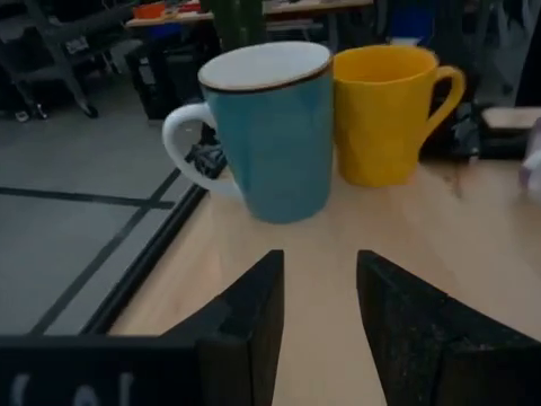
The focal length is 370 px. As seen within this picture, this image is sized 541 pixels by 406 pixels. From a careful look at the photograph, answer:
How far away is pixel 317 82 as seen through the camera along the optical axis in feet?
0.749

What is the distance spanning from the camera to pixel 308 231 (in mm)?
271

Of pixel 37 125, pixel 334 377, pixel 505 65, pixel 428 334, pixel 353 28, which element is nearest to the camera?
pixel 428 334

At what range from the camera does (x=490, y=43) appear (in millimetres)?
2445

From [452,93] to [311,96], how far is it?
0.148 meters

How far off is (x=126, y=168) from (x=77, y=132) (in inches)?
36.25

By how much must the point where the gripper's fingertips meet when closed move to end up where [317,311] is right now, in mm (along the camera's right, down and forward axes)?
(10, 43, 103)

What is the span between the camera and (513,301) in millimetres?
357

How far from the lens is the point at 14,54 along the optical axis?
10.468 ft

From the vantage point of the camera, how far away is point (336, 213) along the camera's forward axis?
284mm

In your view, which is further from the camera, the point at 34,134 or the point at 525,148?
the point at 34,134

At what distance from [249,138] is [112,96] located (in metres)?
3.761

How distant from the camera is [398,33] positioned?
2425mm

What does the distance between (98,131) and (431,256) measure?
10.437 feet

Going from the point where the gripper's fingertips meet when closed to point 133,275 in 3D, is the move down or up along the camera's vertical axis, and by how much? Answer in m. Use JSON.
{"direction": "down", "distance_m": 0.070}

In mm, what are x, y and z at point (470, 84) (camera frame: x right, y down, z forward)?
(270, -160, 474)

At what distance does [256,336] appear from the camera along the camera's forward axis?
2.42 inches

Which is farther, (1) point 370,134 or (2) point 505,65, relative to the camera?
(2) point 505,65

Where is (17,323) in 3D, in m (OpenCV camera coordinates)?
(-1.037, 0.494, 1.547)

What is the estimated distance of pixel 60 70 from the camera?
313.9 cm

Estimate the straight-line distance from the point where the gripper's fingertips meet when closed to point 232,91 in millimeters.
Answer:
149

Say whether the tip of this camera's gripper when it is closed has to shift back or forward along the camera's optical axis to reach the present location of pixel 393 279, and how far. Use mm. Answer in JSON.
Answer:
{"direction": "back", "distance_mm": 26}

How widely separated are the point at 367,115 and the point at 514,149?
403 millimetres

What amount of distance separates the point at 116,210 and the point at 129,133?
3.252ft

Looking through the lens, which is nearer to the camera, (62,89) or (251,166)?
(251,166)

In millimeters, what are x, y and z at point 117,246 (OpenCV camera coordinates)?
(-750, 215, 1842)

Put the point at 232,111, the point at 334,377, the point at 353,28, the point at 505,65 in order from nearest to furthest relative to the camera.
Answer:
the point at 334,377 < the point at 232,111 < the point at 505,65 < the point at 353,28
